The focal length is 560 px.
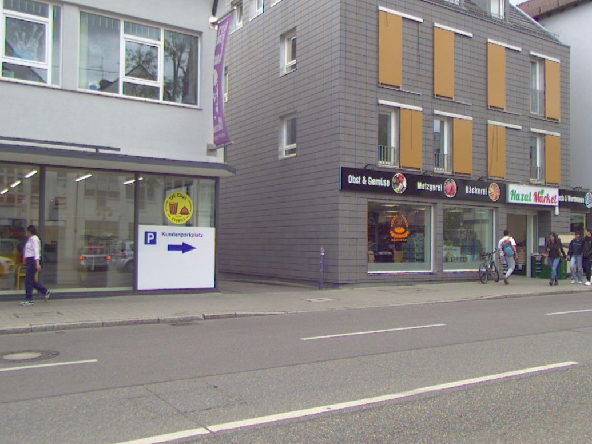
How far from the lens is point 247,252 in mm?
20974

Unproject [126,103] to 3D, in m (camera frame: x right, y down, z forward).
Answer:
(-4.09, -2.75, 13.35)

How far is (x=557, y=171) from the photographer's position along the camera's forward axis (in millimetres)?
22924

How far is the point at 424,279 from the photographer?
60.8 ft

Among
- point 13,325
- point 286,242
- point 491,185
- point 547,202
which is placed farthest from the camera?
point 547,202

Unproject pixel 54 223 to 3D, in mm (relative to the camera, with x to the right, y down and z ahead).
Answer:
(-7249, 45, 16467)

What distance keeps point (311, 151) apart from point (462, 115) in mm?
5786

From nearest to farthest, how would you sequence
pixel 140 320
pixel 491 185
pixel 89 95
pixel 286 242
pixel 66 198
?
pixel 140 320
pixel 89 95
pixel 66 198
pixel 286 242
pixel 491 185

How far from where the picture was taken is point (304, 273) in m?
17.9

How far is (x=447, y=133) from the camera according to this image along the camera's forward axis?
64.1 ft

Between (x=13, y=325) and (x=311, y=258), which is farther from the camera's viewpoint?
(x=311, y=258)

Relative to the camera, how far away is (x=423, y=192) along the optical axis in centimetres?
1869

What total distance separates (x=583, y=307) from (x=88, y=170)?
12429mm

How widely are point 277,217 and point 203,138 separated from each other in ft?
17.9

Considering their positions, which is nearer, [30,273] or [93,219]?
[30,273]

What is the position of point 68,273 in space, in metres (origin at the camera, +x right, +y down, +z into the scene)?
(-6.83, 1.47, 16.48)

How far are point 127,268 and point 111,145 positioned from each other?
10.6 ft

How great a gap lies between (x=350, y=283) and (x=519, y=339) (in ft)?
29.4

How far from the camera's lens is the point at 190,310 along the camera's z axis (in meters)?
10.5

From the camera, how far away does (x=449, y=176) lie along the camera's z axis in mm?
19373

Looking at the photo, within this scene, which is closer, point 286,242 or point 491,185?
point 286,242

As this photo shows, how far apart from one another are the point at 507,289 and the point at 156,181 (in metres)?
10.8

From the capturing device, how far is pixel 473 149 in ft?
66.3
